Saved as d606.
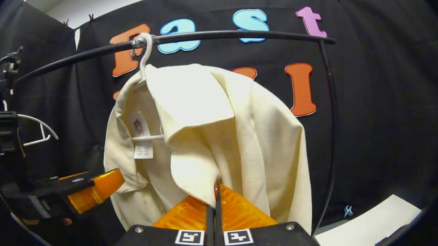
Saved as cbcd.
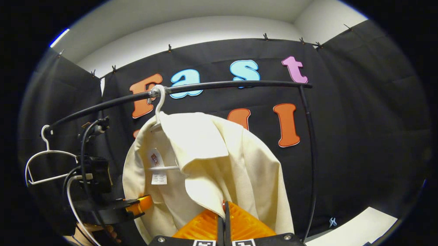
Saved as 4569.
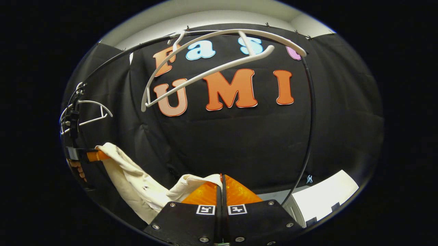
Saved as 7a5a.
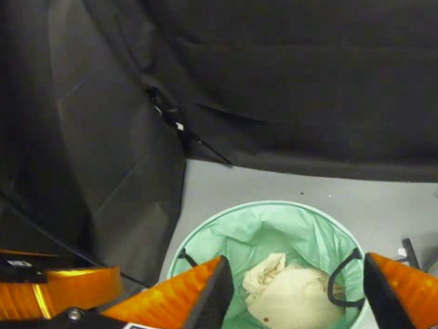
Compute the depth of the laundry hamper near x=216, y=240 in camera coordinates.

about 30.3 inches

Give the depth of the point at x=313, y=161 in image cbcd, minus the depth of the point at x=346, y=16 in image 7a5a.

-12.3 inches

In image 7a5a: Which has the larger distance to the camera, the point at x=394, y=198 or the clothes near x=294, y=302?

the point at x=394, y=198

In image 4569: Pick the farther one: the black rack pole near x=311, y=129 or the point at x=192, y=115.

the point at x=192, y=115

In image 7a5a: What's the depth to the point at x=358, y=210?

about 46.9 inches

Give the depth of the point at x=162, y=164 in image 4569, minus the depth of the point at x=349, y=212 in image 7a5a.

-11.0 inches

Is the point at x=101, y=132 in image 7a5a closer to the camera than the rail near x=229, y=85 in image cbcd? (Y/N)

N

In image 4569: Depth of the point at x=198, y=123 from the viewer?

about 34.4 inches

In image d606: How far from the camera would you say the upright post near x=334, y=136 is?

about 14.2 inches

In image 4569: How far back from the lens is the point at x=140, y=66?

about 27.2 inches

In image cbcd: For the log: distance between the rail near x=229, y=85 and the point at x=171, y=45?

about 42.6 inches

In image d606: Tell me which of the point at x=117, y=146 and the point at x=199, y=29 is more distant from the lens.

the point at x=199, y=29

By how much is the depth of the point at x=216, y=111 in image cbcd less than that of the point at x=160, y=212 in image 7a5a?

17.4 inches

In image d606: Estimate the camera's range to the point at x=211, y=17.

about 31.0 inches

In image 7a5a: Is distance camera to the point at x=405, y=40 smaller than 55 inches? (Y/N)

Y

